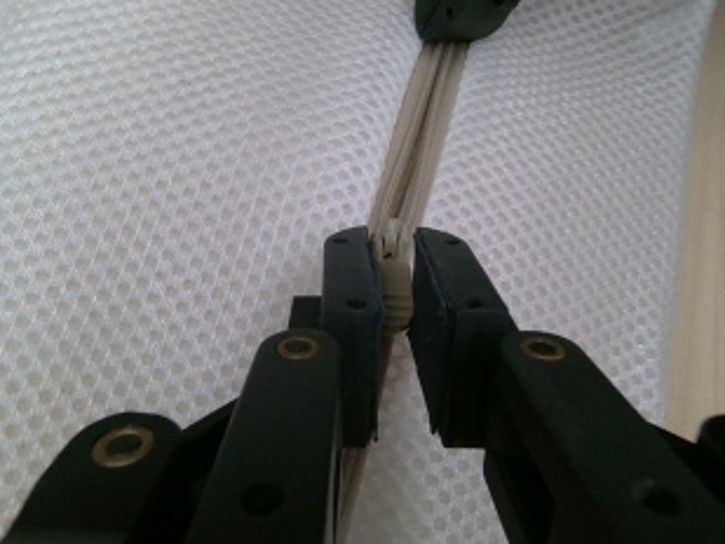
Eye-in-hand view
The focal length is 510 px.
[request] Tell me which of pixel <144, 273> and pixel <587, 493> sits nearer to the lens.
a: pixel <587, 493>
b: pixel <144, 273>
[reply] a: pixel <587, 493>
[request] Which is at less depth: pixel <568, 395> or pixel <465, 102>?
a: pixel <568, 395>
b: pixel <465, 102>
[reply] a: pixel <568, 395>
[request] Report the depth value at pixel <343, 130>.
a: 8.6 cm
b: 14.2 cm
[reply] b: 14.2 cm
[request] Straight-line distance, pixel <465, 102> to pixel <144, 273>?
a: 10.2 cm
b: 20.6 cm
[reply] a: 10.2 cm
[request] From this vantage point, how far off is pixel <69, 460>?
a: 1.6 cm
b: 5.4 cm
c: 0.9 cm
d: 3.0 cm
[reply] b: 5.4 cm
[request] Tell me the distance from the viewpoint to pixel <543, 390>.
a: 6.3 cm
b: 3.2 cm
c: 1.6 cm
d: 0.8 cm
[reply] a: 6.3 cm
